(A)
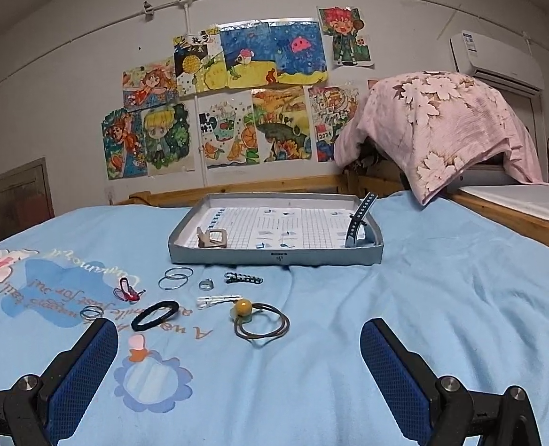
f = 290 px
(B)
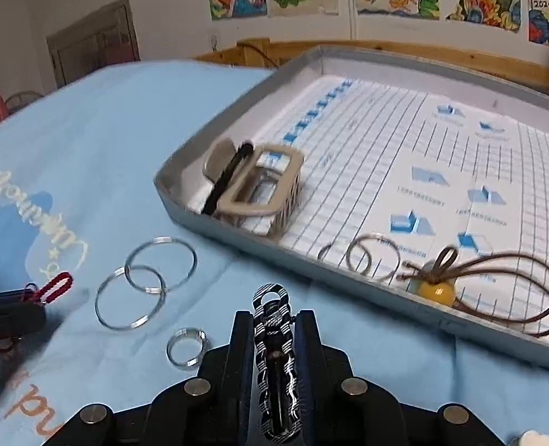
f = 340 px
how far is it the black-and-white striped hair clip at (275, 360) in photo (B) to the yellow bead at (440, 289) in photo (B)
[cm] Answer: 7.9 cm
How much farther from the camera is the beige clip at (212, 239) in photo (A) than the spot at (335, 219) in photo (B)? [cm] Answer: 28.4 cm
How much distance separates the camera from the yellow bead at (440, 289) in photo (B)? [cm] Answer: 13.3 cm
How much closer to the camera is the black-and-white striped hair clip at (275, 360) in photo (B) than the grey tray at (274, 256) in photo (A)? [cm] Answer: 33.0 cm
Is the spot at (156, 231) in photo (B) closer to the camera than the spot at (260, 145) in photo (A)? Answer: yes
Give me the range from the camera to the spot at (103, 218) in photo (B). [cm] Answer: 23.3 cm
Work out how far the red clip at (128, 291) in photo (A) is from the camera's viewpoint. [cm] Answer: 37.3 cm
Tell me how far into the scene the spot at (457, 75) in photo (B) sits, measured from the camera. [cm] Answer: 27.2 cm
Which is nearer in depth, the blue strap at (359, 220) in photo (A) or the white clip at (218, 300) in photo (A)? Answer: the white clip
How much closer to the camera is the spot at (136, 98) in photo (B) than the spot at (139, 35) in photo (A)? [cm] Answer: 88.7 cm
